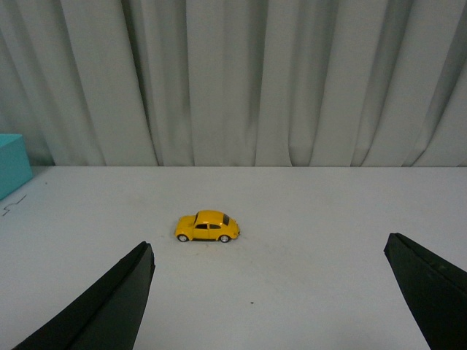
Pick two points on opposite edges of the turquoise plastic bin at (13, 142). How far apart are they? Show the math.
True span ≈ 11.4 cm
Edge pixels: (16, 134), (16, 189)
Span in the image = 189 - 134 = 55 px
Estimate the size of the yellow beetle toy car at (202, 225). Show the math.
True span ≈ 9.6 cm
Edge pixels: (177, 225), (238, 226)
Span in the image = √((238 - 177)² + (226 - 225)²) = 61 px
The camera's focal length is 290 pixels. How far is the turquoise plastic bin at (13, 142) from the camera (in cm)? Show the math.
Depth = focal length × true span / span in the image = 290 × 11.4 / 55 = 60.1 cm
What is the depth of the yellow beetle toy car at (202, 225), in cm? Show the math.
Depth = focal length × true span / span in the image = 290 × 9.6 / 61 = 45.6 cm
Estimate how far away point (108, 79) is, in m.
0.560
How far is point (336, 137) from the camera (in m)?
0.617
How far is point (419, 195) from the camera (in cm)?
59.1
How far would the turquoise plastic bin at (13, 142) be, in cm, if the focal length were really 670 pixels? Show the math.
Depth = focal length × true span / span in the image = 670 × 11.4 / 55 = 138.9 cm
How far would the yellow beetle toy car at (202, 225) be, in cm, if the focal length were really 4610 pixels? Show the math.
Depth = focal length × true span / span in the image = 4610 × 9.6 / 61 = 725.5 cm
